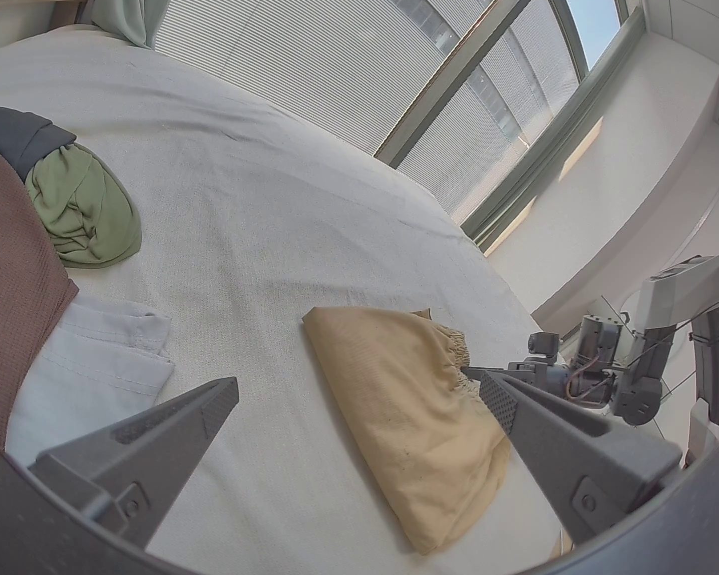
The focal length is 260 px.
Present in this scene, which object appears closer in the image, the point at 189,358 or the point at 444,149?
the point at 189,358

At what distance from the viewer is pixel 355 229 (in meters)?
0.500

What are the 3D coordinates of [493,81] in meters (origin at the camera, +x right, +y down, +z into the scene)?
(0.811, -1.181, 1.123)

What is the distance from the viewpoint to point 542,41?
3.143 feet

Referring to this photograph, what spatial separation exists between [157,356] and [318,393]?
13.8 cm

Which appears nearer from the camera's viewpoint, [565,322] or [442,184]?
[442,184]

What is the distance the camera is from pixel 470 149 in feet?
4.891

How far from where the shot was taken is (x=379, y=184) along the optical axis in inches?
34.46

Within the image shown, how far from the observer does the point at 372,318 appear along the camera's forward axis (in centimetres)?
29.7

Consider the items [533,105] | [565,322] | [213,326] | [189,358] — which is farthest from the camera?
[565,322]

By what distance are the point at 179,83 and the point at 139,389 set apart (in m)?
0.741

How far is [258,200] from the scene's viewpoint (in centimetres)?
35.9

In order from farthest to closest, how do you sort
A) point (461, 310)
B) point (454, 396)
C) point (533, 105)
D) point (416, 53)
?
point (533, 105) > point (416, 53) > point (461, 310) > point (454, 396)

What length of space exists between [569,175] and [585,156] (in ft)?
0.658

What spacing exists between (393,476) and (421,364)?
0.466 feet

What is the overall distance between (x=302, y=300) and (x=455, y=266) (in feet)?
1.929

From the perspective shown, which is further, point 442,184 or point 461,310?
point 442,184

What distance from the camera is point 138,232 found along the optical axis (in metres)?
0.194

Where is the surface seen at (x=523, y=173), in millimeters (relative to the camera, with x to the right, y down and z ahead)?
(1231, -808, 1603)

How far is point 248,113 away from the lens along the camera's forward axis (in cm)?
60.0

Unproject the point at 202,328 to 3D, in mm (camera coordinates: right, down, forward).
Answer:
(-132, 38, 198)

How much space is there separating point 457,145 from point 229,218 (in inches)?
63.15

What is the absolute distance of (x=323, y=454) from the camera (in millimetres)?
197
